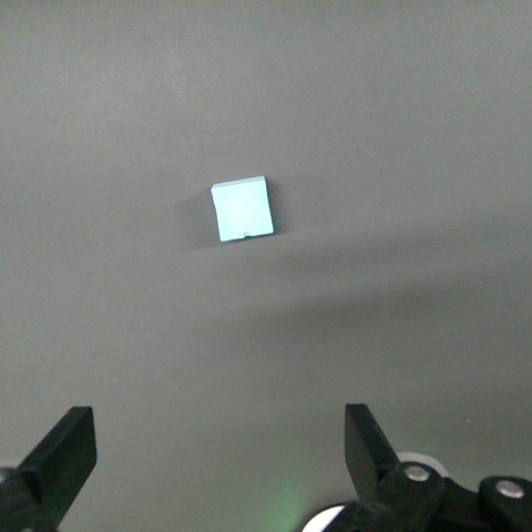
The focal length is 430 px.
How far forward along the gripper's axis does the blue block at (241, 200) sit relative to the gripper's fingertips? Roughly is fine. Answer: 31 cm
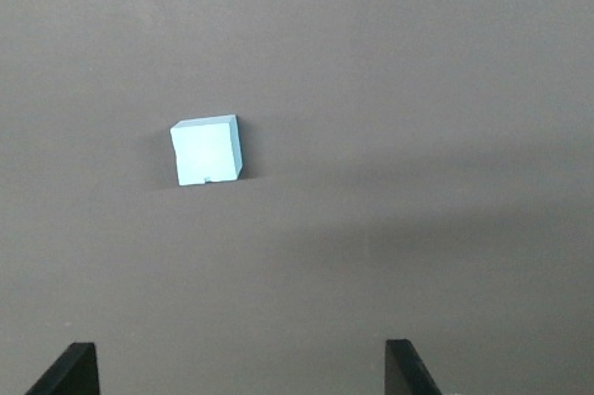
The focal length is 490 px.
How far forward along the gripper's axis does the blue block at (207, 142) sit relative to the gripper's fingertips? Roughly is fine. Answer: 34 cm
